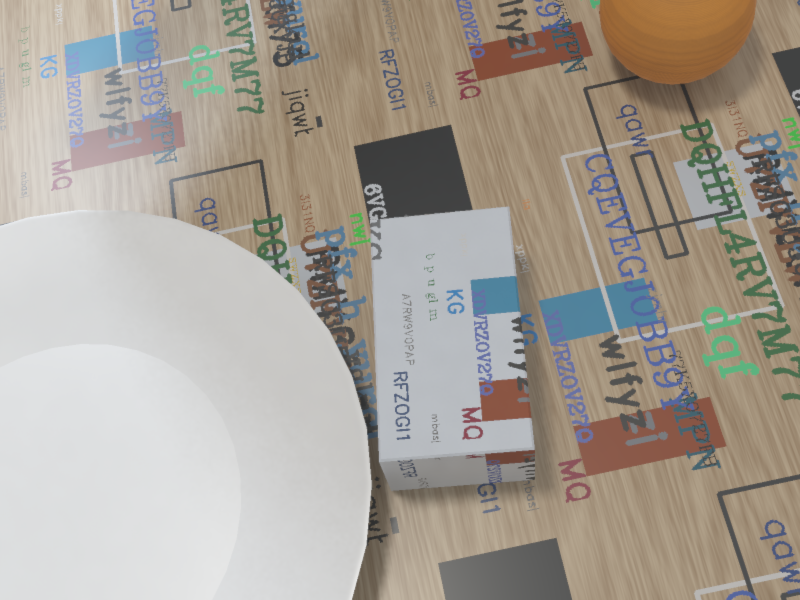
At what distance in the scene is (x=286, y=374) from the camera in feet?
1.445

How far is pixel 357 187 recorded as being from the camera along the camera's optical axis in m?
0.494

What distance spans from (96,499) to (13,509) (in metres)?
0.034

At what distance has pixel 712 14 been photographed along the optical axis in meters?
0.451

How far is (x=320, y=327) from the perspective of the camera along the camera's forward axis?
1.436 ft

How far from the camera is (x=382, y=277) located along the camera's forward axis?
1.409 ft

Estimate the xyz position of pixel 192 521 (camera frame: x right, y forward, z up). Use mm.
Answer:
(-81, 430, -87)

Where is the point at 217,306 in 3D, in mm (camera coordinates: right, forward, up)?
(-76, 459, -3)

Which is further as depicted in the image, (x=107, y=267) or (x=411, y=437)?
(x=107, y=267)

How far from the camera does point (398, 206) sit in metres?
0.488

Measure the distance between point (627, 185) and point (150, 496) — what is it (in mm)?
240

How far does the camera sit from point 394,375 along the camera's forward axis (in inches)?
16.16

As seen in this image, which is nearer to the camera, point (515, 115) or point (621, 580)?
point (621, 580)

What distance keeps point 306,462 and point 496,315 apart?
0.093 m

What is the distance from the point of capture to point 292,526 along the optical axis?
0.416m

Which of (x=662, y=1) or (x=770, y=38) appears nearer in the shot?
(x=662, y=1)

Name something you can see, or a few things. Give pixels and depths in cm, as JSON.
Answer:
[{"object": "box", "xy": [449, 351], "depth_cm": 41.2}]

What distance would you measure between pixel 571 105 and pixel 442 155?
0.064 metres
